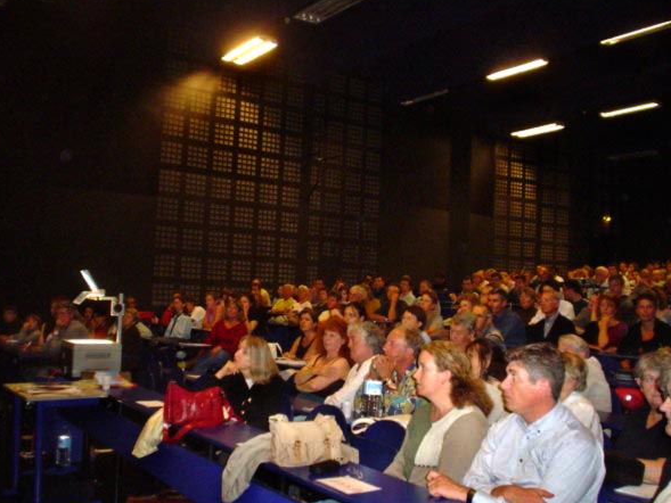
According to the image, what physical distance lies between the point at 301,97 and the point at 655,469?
37.9 ft

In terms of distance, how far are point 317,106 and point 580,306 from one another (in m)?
7.17

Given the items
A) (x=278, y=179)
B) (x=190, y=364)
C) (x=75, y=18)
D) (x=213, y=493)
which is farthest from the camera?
(x=278, y=179)

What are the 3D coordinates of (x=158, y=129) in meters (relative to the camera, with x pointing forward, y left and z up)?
(12.03, 3.21, 2.23)

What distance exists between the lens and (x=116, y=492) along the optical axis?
15.4 feet

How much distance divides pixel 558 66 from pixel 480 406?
30.8 feet

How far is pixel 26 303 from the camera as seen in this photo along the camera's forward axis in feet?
35.5

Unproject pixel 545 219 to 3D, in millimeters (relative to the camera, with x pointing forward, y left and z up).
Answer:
(17431, -5569, 863)

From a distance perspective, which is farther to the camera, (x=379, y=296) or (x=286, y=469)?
(x=379, y=296)

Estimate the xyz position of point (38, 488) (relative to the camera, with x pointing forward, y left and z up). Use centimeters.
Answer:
(458, 206, -165)

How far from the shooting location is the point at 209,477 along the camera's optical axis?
3.40 m

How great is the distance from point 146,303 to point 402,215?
20.0ft

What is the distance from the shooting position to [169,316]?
1149 cm

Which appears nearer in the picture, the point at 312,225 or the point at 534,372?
the point at 534,372

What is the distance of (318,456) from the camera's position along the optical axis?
288 cm

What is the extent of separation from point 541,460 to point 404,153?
42.5ft

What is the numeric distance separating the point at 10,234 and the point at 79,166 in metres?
1.58

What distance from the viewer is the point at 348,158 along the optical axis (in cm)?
1423

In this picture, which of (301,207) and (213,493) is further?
(301,207)

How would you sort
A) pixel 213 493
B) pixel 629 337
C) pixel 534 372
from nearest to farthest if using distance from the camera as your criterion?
1. pixel 534 372
2. pixel 213 493
3. pixel 629 337

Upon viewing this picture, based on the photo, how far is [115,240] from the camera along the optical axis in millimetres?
11585

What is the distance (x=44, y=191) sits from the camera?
11.0 meters

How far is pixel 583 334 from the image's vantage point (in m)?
7.75
